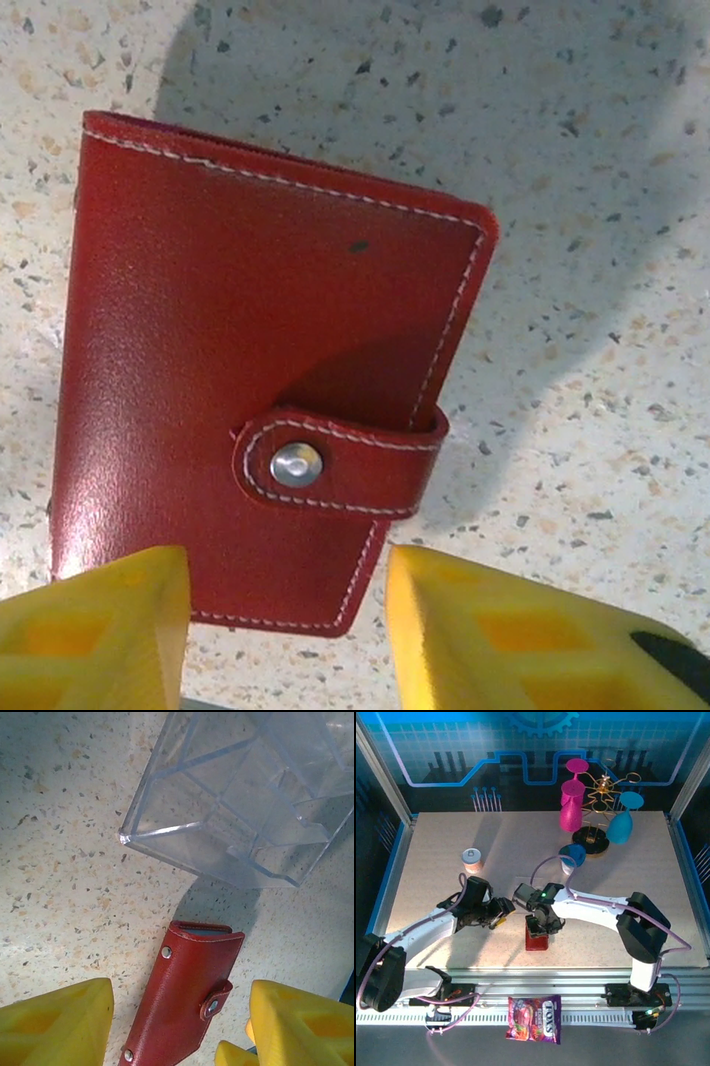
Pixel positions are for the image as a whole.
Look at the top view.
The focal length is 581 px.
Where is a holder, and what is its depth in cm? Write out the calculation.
Position in the image: (248, 341)
Edges: (65, 343), (443, 438)
Apparent size = sqrt((443 - 65)^2 + (438 - 343)^2) = 390 px
Actual size ≈ 7.5 cm
Depth = focal length * actual size / apparent size = 581 * 7.5 / 390 = 11.2 cm
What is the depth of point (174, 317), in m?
0.102
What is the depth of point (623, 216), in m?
0.111
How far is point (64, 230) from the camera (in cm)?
12.2
